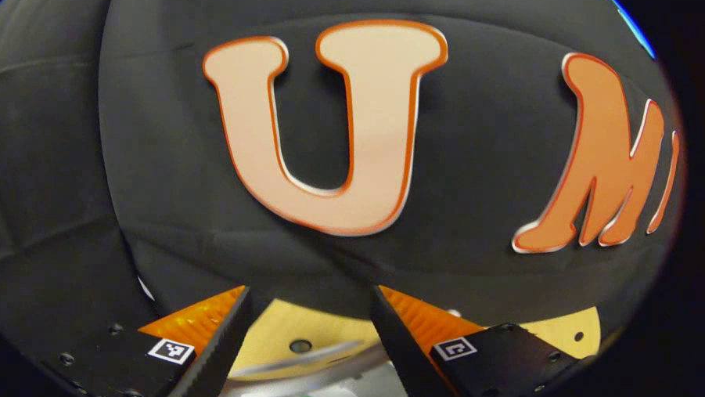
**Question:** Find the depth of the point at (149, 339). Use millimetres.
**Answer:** 58

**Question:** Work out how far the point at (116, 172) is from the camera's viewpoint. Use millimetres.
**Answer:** 341

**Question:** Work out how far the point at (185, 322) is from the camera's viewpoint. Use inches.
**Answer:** 3

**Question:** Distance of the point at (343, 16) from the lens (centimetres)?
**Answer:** 20

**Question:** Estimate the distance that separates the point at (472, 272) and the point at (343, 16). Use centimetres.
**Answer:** 41

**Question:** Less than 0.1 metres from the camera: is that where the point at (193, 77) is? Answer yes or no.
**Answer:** no

